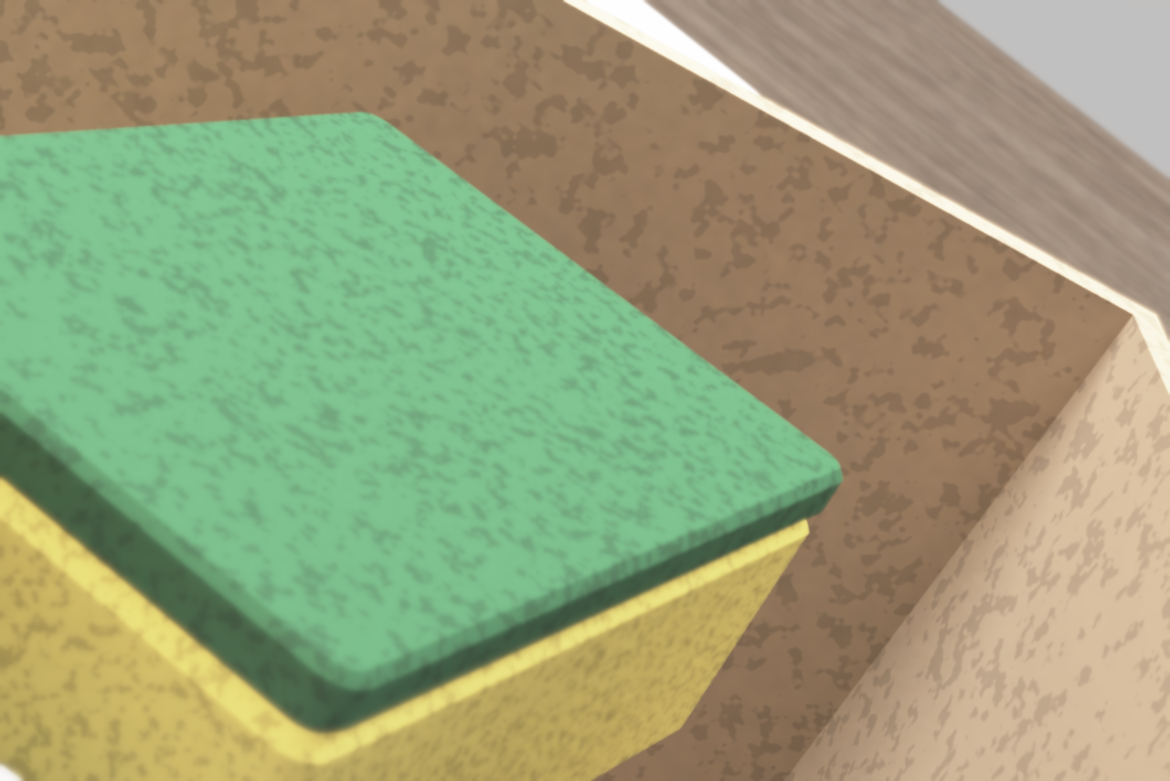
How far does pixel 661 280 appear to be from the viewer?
1.192ft

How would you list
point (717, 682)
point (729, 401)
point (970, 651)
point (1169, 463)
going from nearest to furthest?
point (729, 401)
point (1169, 463)
point (970, 651)
point (717, 682)

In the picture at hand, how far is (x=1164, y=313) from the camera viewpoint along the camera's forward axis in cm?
403.3

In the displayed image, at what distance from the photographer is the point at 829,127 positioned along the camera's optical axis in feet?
12.755

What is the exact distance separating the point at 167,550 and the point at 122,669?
0.034ft

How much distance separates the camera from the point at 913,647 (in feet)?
1.252

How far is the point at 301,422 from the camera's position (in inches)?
9.27

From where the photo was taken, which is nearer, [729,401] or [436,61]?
[729,401]

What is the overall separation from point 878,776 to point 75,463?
0.185m

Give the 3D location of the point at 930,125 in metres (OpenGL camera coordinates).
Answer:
(0.511, 0.392, -4.172)

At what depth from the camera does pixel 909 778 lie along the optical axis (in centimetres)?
36.4

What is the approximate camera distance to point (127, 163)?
26.5cm

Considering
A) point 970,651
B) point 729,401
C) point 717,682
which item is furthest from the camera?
point 717,682

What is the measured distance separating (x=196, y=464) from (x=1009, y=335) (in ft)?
0.567

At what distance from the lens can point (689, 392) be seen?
291mm

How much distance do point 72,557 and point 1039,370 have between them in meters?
0.188

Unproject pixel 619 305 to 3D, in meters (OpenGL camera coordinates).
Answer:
(0.004, 0.009, -0.303)

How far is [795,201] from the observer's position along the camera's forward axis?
0.359m

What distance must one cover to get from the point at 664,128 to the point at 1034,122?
13.942 ft

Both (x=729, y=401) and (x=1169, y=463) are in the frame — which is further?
(x=1169, y=463)

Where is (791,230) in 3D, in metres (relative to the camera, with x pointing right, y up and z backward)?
(0.026, 0.021, -0.361)

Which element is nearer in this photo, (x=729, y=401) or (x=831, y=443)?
(x=729, y=401)

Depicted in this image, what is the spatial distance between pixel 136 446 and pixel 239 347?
0.090 feet
